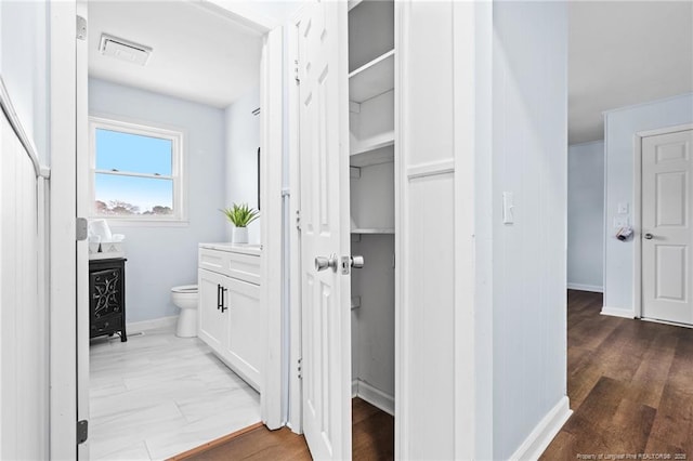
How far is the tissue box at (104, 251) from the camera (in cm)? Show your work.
Edges: (89, 251), (124, 249)
Actual span ≈ 31.2 cm
Span in pixels = sqrt((124 - 89)^2 + (251 - 249)^2) = 35 px
Focal length ≈ 340 px
Distance = focal length * actual span / span in pixels = 340 * 31.2 / 35 = 303.1 cm
